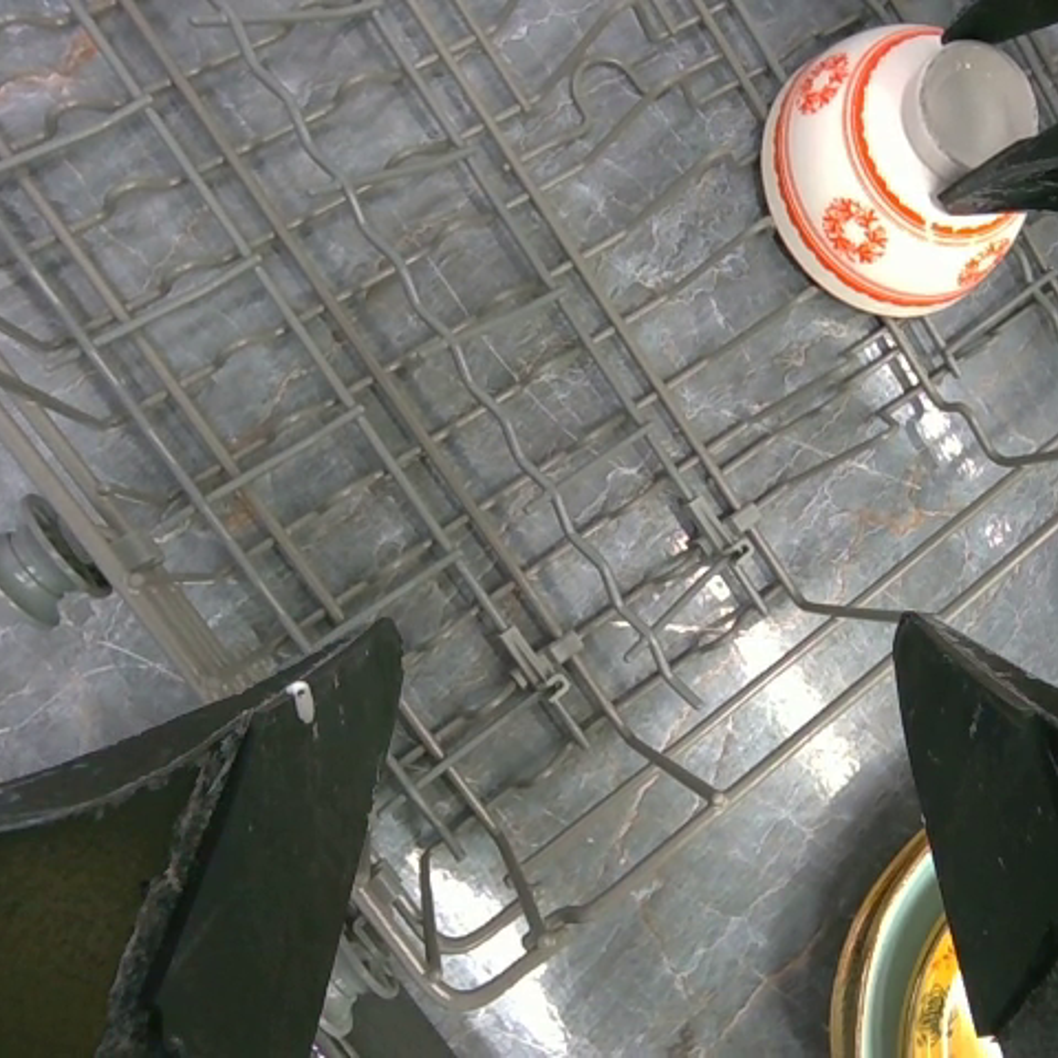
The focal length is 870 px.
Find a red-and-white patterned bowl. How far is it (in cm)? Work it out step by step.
Location: (860, 221)
Edges: (824, 54), (938, 307)
Apparent size = sqrt((938 - 824)^2 + (307 - 54)^2) = 277 px
True size ≈ 10.5 cm
Depth = focal length * true size / apparent size = 870 * 10.5 / 277 = 33.0 cm
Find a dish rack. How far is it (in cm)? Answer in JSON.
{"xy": [358, 309], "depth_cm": 30.2}
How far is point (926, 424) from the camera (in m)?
0.37
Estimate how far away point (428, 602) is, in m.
0.30
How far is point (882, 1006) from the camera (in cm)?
31.0
